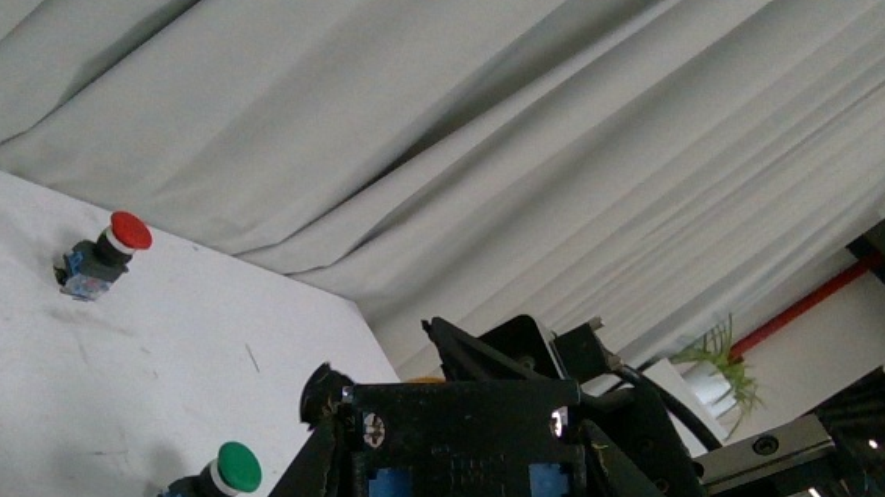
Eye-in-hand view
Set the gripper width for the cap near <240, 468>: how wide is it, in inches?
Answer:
1.5 in.
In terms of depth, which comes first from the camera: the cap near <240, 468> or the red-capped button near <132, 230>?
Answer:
The cap.
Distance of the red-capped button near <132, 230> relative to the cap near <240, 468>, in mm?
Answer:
211 mm.
